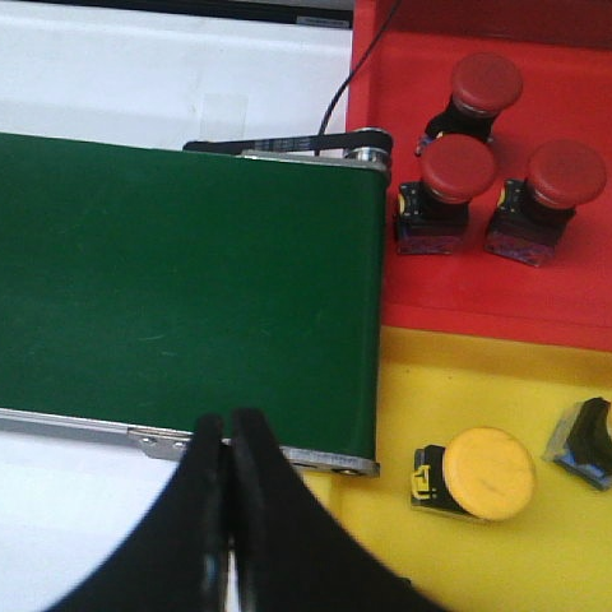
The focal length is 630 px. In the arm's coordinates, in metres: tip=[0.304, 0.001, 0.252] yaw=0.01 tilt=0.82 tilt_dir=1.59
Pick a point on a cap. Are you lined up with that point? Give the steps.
Cap: at (487, 466)
Spot straight below the gripper: (246, 555)
Gap right in the image: about 0.102 m
Gap up in the image: about 0.027 m
Image right, in the arm's axes = (cos(yaw), sin(yaw)) = (cos(0.01), sin(0.01)) = (1.000, 0.010)
Image up, in the arm's axes = (-sin(yaw), cos(yaw)) = (-0.010, 1.000)
Move = gap right * image right + gap up * image up = 0.102 * (1.000, 0.010) + 0.027 * (-0.010, 1.000) = (0.102, 0.028) m
Target = tip + move = (0.304, 0.001) + (0.102, 0.028) = (0.406, 0.029) m
Length of the move = sqrt(0.102^2 + 0.028^2) = 0.106 m
Lined up (within 0.02 m)? 0.106 >= 0.02, so no
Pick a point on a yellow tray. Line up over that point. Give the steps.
Yellow tray: at (564, 555)
Spot straight below the gripper: (246, 555)
Gap right in the image: about 0.159 m
Gap up in the image: about -0.003 m
Image right, in the arm's axes = (cos(yaw), sin(yaw)) = (cos(0.01), sin(0.01)) = (1.000, 0.010)
Image up, in the arm's axes = (-sin(yaw), cos(yaw)) = (-0.010, 1.000)
Move = gap right * image right + gap up * image up = 0.159 * (1.000, 0.010) + (-0.003) * (-0.010, 1.000) = (0.159, -0.001) m
Target = tip + move = (0.304, 0.001) + (0.159, -0.001) = (0.463, 0.000) m
Length of the move = sqrt(0.159^2 + (-0.001)^2) = 0.159 m
Lined up already (within 0.02 m)? 0.159 >= 0.02, so no
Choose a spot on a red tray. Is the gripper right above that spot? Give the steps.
Red tray: at (575, 300)
Spot straight below the gripper: (246, 555)
Gap right in the image: about 0.197 m
Gap up in the image: about 0.134 m
Image right, in the arm's axes = (cos(yaw), sin(yaw)) = (cos(0.01), sin(0.01)) = (1.000, 0.010)
Image up, in the arm's axes = (-sin(yaw), cos(yaw)) = (-0.010, 1.000)
Move = gap right * image right + gap up * image up = 0.197 * (1.000, 0.010) + 0.134 * (-0.010, 1.000) = (0.196, 0.136) m
Target = tip + move = (0.304, 0.001) + (0.196, 0.136) = (0.500, 0.137) m
Length of the move = sqrt(0.196^2 + 0.136^2) = 0.239 m
Lined up (within 0.02 m)? 0.239 >= 0.02, so no
